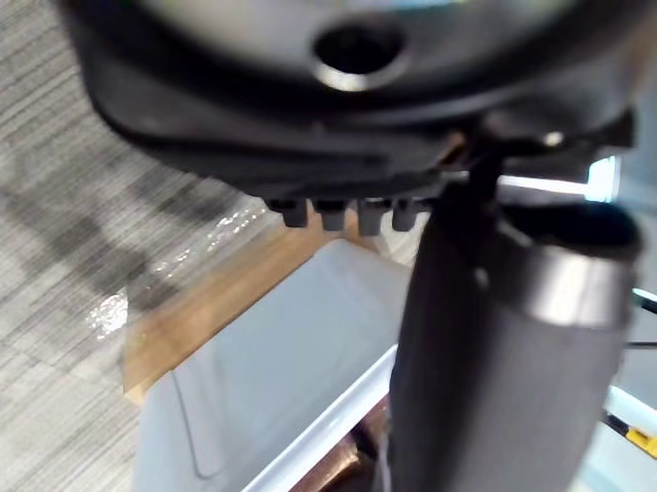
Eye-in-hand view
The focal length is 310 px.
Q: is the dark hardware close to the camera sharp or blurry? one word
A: Blurry
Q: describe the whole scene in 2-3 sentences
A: Black and dark grey hardware blocks much of the view along the top and right side, including a thick cylindrical part. Behind it is a smooth pale grey surface with a light wooden edge, and something shiny and brown shows at the bottom past a white rim. The floor on the left is grey with a striped texture, and some clear, shiny material catches the light there.
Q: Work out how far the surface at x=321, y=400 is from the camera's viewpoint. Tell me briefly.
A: Looks like 33.4cm.
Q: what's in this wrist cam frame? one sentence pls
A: Dark gripper or robot hardware fills the top and right of the frame, with a pale grey surface, a wooden edge and a striped grey floor behind it.
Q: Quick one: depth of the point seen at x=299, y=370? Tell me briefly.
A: Depth: 37.9cm.
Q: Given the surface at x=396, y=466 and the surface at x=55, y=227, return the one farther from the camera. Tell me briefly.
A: The surface at x=55, y=227, by depth.
